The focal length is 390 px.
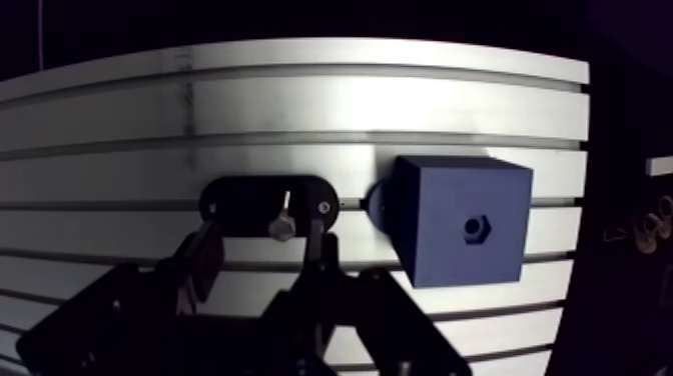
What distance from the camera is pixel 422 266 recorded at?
0.727 ft

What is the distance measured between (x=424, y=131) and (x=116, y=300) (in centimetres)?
23.0

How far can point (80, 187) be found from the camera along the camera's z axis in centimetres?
27.9

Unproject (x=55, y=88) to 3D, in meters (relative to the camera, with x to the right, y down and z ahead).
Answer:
(-0.241, -0.096, 0.261)

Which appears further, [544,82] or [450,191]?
[544,82]

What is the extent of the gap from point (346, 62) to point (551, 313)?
0.958 ft

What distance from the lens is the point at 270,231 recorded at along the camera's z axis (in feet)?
0.771

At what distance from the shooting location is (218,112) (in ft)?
0.886

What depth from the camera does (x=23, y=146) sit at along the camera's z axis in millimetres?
270

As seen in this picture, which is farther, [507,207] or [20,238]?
[20,238]

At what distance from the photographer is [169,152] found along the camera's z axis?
276 mm

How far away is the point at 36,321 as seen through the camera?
0.308 m

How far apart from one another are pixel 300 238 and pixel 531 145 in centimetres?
20.2

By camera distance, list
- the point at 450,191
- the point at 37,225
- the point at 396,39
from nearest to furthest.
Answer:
the point at 450,191, the point at 396,39, the point at 37,225

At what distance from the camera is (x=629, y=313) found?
4.551 feet

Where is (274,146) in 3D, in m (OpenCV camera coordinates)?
(-0.042, -0.038, 0.277)

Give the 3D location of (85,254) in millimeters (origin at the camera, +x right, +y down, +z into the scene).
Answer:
(-223, 51, 292)

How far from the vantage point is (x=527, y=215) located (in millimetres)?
215

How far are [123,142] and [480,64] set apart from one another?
0.950 feet

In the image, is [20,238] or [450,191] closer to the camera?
[450,191]

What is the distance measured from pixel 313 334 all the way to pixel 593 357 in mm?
1983

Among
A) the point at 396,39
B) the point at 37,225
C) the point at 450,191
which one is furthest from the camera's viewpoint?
the point at 37,225

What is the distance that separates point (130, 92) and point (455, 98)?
0.251 metres
